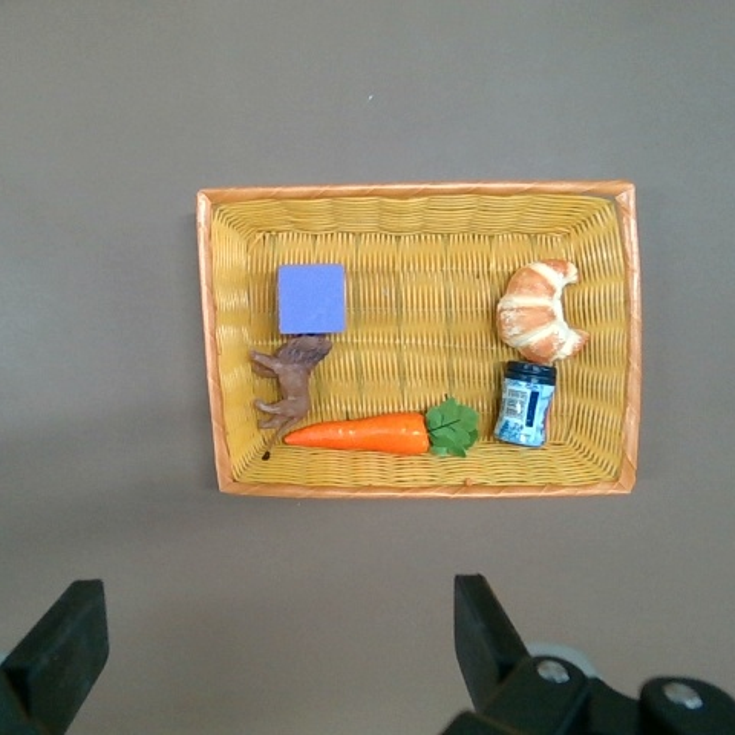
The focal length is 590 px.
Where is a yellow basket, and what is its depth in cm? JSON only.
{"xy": [429, 253], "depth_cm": 59.0}
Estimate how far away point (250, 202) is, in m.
0.535
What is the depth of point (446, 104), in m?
0.584
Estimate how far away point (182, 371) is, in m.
0.615
